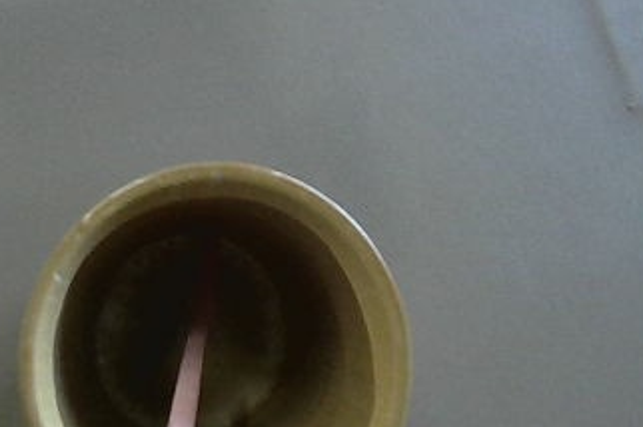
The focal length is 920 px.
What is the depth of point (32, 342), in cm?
19.0
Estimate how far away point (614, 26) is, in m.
0.337
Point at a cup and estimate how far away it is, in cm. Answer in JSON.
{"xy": [292, 322], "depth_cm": 29.3}
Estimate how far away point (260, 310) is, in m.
0.304
